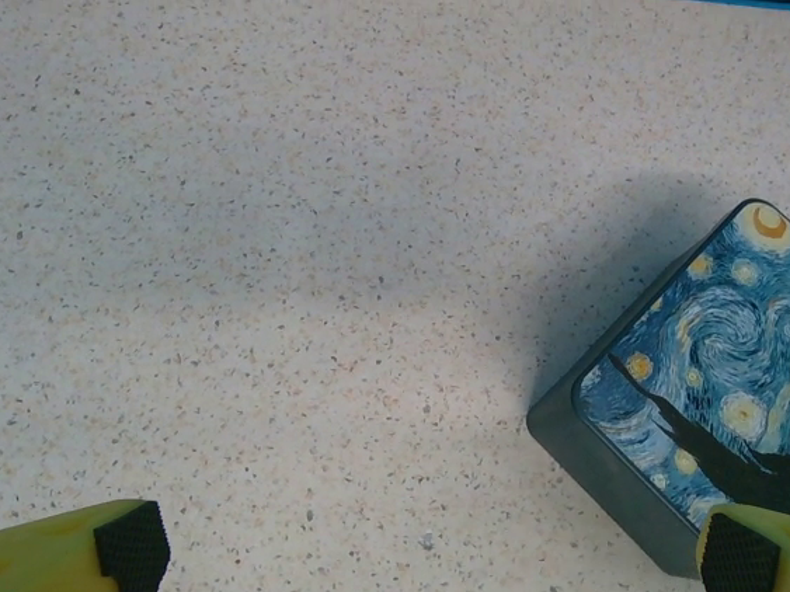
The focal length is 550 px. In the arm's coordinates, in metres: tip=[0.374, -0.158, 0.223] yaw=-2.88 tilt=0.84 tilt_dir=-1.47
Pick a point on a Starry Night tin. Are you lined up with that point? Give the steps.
Starry Night tin: at (724, 390)
Spot straight below the gripper: (362, 531)
Error right in the picture ~ 0.166 m
Error up in the picture ~ 0.063 m
Picture right, in the arm's axes = (cos(yaw), sin(yaw)) = (cos(-2.88), sin(-2.88)) = (-0.966, -0.259)
Picture up, in the arm's axes = (-sin(yaw), cos(yaw)) = (0.259, -0.966)
Move = error right * picture right + error up * picture up = 0.166 * (-0.966, -0.259) + 0.063 * (0.259, -0.966) = (-0.144, -0.104) m
Goal = tip + move = (0.374, -0.158) + (-0.144, -0.104) = (0.230, -0.262) m
Length of the move = sqrt((-0.144)**2 + (-0.104)**2) = 0.178 m
Lined up (within 0.02 m)? 0.178 >= 0.02, so no
